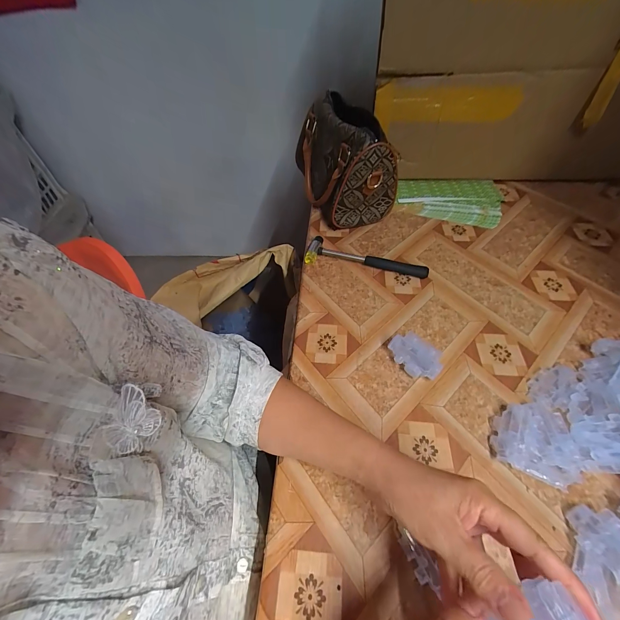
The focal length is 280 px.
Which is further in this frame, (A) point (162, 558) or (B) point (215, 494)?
(B) point (215, 494)

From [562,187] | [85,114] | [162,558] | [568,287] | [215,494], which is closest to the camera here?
[162,558]

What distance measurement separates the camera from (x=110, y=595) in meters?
0.163

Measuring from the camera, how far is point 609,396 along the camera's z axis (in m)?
0.341

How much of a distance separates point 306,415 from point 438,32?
2.333 feet

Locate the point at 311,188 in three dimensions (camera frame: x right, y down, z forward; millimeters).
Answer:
(2, -285, 664)

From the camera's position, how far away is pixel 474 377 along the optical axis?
0.374 m

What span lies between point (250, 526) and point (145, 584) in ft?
0.499

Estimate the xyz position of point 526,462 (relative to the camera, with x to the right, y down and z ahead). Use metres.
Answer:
(0.230, 0.162, 0.300)

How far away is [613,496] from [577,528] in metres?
0.060

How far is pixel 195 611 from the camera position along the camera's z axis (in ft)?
0.759

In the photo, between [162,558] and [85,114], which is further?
[85,114]

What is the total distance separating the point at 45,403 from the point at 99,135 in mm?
1281

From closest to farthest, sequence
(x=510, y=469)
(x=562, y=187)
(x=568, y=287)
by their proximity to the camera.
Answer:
(x=510, y=469) < (x=568, y=287) < (x=562, y=187)

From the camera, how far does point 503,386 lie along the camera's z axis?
14.42 inches

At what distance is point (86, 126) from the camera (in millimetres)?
1017

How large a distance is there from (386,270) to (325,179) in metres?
0.255

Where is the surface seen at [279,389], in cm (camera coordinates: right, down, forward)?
(-3.4, 8.8, 31.3)

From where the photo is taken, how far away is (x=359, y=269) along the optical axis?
1.644 ft

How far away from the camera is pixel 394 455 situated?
244 mm

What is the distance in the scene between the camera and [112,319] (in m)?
0.188

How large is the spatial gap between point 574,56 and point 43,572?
1.343 meters

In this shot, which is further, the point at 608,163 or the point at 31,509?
the point at 608,163
